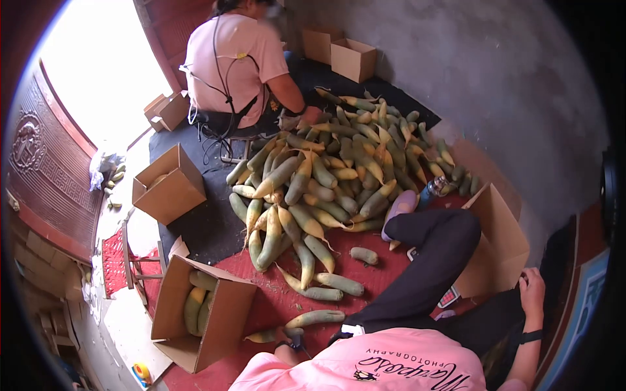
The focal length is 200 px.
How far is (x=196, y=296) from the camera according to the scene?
1.883 feet

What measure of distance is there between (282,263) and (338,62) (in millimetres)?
1669

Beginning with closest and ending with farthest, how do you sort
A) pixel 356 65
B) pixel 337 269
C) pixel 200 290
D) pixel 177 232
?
pixel 200 290 → pixel 337 269 → pixel 177 232 → pixel 356 65

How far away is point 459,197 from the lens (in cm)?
91.0

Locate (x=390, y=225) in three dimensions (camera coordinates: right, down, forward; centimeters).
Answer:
(29.2, 10.5, 69.0)

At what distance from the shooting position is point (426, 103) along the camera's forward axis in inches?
52.74

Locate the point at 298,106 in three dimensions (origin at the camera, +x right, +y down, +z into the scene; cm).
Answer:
(-5.3, -38.4, 79.3)

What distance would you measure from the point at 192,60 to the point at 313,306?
1117 mm

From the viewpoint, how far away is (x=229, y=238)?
888mm

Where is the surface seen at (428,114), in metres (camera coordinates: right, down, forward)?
(0.962, -0.674, 1.341)

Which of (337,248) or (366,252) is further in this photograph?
(337,248)

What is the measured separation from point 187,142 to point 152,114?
20.74 inches

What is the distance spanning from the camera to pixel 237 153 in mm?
1182

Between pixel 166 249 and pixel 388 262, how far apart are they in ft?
3.735

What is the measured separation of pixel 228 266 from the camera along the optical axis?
83.6cm

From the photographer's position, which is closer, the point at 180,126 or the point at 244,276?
the point at 244,276

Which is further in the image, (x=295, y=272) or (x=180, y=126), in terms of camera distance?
(x=180, y=126)

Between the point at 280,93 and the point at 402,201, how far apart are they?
676mm

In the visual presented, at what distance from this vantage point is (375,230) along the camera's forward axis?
84.5 cm

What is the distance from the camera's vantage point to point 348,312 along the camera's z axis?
0.704 m

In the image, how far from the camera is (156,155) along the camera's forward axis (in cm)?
124.6

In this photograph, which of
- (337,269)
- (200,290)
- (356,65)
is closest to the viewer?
(200,290)

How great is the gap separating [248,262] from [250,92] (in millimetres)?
706
